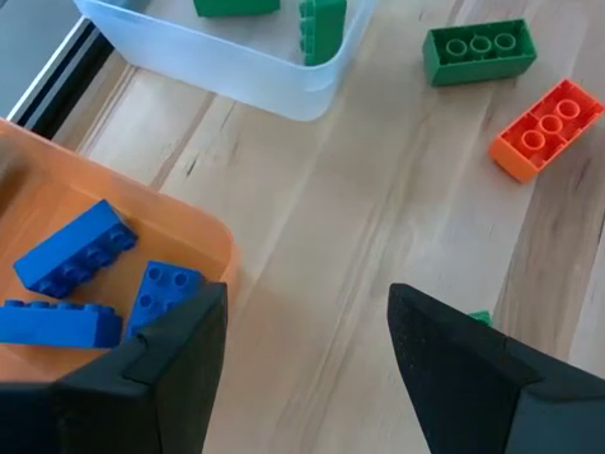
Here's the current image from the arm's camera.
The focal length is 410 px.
Q1. In the camera's view, shifting the gripper which way, left or right, would narrow the sideways gap to the blue block near 84,247?
[A] right [B] left
A1. B

Q2. Would a leftward swipe starting at the blue brick near 170,281, as seen by the camera, head toward the green brick near 482,51?
[A] no [B] yes
A2. A

Q3. If the robot clears objects from left to right in the image, which does it pick first, the green brick near 482,51 or the blue brick near 170,281?
[A] the blue brick [B] the green brick
A3. A

Q4. If a level laser beam moves downward across the image from its top, which of the blue brick near 170,281 or the green brick near 482,51 does it cross first?
[A] the green brick [B] the blue brick
A4. A

Q5. I want a half-size crop that excludes the blue block near 84,247. Which half do I discard, left or right?
[A] left [B] right
A5. A

